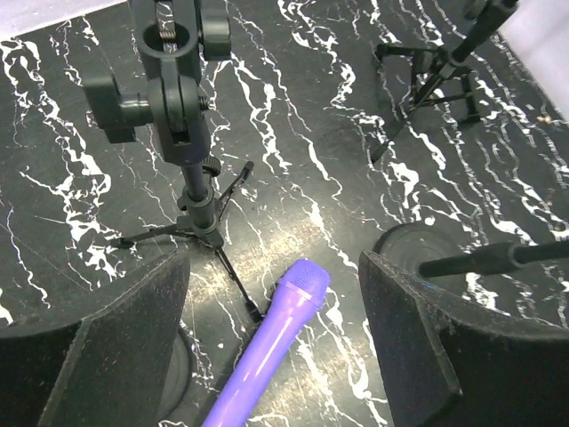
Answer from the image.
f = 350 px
hand lined up w/ the empty clip seen at x=173, y=84 to within 2 inches?
(1) Yes
(2) No
2

how far in front of the tool tip is the empty clip seen at x=173, y=84, along the approach
(1) 1.8 inches
(2) 0.9 inches
(3) 7.3 inches
(4) 3.6 inches
2

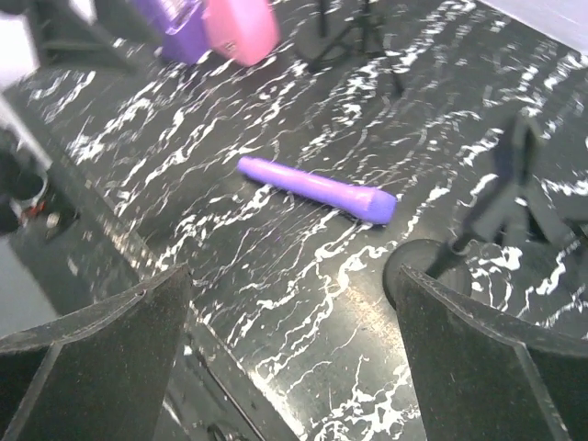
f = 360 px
how far in front of the tool tip is the microphone, along the approach
(1) 11.0 inches
(2) 5.1 inches
1

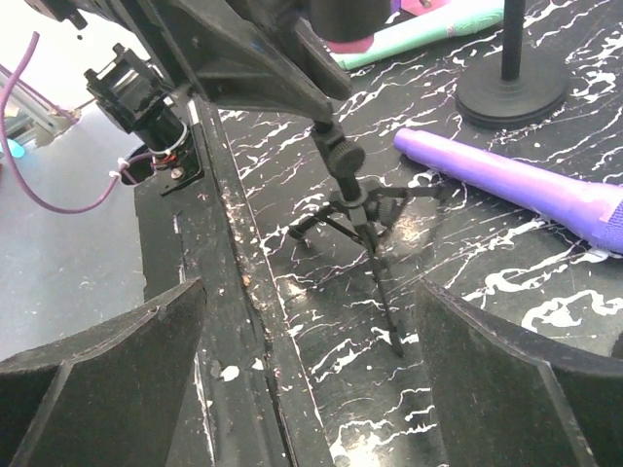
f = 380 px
how far in front of the tool tip is the plain purple microphone seen at x=507, y=180, along the approach
(1) 9.1 inches
(2) 6.4 inches
2

